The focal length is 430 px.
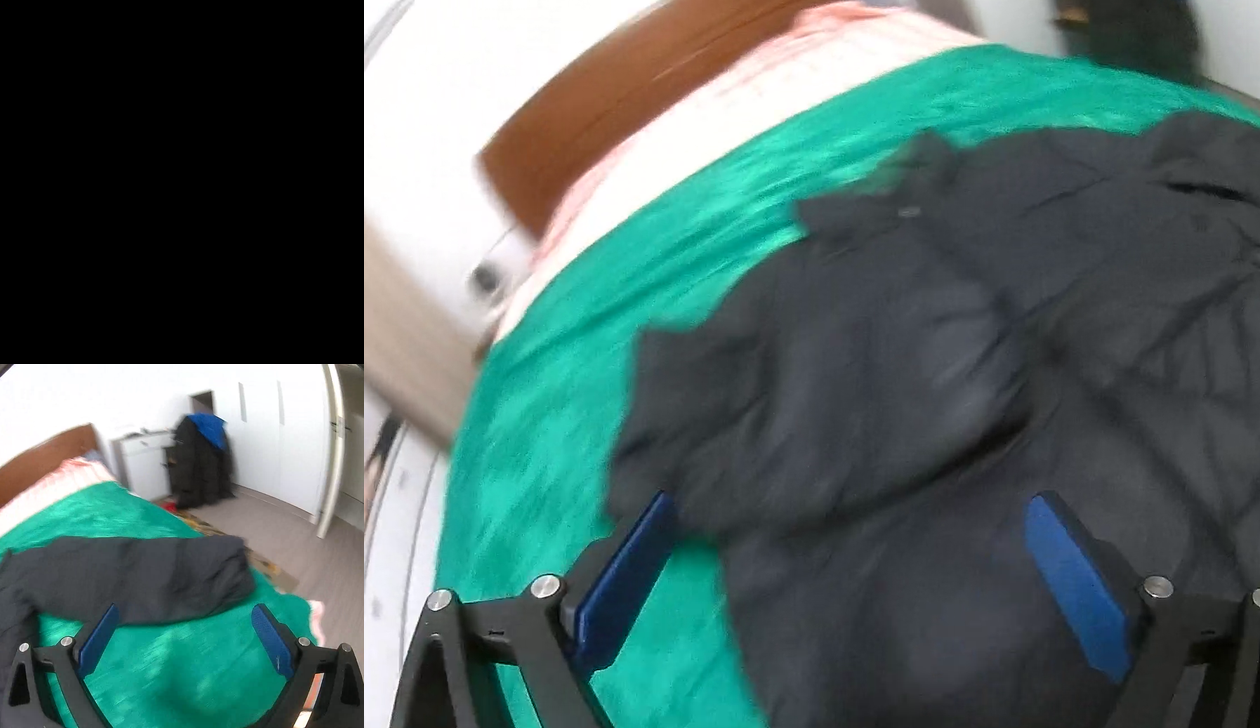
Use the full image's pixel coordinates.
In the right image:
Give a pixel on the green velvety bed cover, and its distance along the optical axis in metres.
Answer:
[585, 399], 0.544 metres

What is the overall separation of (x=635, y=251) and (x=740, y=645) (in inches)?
29.09

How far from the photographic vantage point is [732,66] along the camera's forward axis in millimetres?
1595

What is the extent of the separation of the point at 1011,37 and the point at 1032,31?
12.7cm

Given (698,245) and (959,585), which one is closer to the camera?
(959,585)

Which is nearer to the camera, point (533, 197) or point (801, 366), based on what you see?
point (801, 366)

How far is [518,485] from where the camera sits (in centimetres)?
51.3

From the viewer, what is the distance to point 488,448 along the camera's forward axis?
645 millimetres

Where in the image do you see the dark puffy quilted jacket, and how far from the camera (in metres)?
[993, 399], 0.229 metres

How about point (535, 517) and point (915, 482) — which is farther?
point (535, 517)

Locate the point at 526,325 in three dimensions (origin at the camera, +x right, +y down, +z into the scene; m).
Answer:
(-0.708, -0.096, 0.902)

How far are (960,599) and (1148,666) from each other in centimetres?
15.8

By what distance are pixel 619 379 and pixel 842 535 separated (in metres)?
0.403

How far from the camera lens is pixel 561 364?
65.6cm

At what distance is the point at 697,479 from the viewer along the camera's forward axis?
303 mm

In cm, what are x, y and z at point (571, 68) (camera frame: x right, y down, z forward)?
(-114.6, -134.9, 142.0)

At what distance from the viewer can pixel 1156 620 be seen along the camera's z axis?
46 mm

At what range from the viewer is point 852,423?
268 mm

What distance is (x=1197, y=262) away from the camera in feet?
0.685
